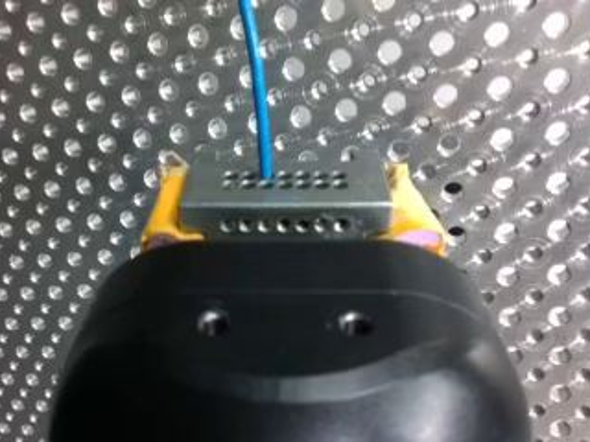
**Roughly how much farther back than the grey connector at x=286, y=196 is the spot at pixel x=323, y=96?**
12.4 cm

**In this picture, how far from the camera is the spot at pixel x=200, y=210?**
11.1 cm

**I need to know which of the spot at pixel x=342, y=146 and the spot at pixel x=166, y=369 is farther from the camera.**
The spot at pixel x=342, y=146

